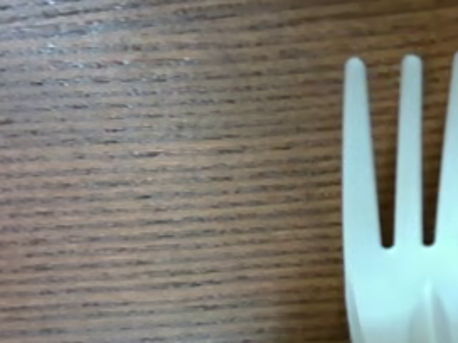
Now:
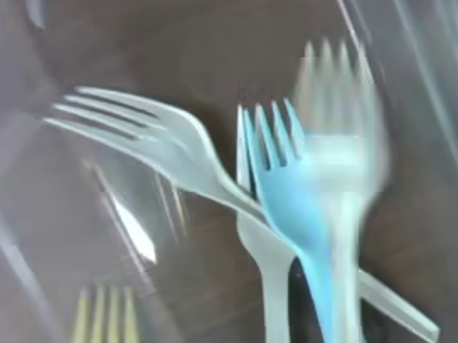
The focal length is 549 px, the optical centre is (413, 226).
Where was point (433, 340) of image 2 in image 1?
out of view
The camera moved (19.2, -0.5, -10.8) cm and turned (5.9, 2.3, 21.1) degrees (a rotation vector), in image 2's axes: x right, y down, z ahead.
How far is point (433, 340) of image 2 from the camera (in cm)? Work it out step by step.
Same point in image 1: out of view, so can't triangulate
Estimated depth: about 23.9 cm
